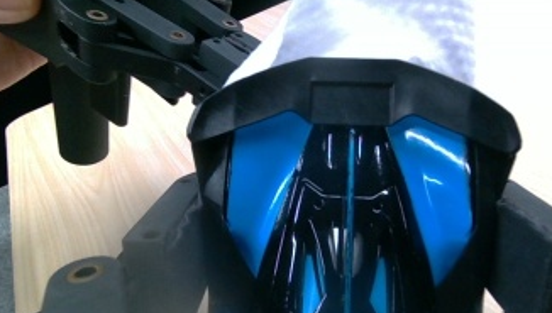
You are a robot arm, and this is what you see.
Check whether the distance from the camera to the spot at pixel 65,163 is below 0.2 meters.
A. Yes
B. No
B.
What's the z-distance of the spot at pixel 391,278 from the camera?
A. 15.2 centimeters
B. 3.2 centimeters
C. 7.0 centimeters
C.
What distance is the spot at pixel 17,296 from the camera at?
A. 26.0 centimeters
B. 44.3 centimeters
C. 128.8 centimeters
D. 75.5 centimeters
A.
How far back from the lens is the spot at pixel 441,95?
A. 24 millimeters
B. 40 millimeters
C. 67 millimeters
C.
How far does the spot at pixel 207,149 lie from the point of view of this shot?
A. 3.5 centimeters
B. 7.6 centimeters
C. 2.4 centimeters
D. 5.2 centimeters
B.
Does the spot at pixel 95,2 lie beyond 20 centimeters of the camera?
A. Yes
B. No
B.
